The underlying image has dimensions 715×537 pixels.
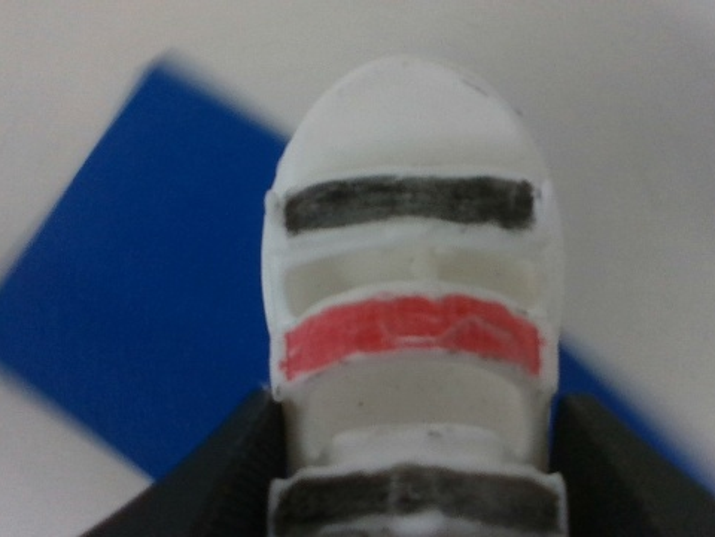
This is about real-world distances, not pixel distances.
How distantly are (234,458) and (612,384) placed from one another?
0.444 feet

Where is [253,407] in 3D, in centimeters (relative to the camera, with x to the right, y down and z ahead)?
(-1.7, 2.3, 11.0)

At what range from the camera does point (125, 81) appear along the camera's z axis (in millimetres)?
183

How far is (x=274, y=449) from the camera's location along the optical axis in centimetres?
10.8

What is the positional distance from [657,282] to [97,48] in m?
0.169

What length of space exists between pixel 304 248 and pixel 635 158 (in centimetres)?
13.2

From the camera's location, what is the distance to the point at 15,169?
180 millimetres

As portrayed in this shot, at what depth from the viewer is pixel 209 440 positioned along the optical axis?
0.098m

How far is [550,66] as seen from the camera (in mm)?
192

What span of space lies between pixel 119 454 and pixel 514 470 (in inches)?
4.97

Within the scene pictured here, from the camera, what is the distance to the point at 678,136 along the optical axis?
19.5cm

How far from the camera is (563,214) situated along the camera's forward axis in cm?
19.3

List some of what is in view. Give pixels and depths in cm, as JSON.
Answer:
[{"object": "shoe", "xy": [410, 269], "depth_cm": 9.6}]

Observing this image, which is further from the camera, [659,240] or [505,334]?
[659,240]

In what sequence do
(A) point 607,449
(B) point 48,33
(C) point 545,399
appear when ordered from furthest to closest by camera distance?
1. (B) point 48,33
2. (C) point 545,399
3. (A) point 607,449

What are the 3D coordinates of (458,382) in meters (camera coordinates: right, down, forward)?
(0.014, 0.016, 0.094)

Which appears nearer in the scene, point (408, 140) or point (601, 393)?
point (408, 140)

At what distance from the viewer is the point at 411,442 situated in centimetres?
9.0
